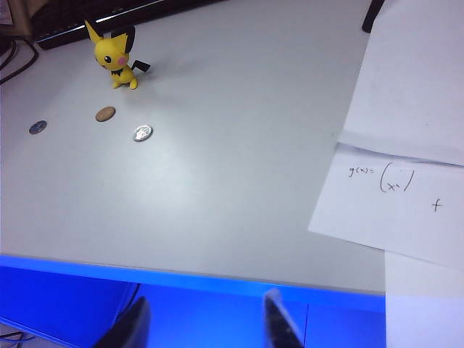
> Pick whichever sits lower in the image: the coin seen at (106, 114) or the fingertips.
the fingertips
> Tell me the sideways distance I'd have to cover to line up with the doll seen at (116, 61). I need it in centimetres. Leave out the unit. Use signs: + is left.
+11.0
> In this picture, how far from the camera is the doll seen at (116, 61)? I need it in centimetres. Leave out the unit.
31.3
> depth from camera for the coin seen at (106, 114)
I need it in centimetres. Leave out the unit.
32.4
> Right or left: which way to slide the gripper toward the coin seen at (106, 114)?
left
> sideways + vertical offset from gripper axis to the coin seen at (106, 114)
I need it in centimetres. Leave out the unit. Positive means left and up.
+12.3, -3.8
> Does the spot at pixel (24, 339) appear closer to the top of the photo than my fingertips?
no
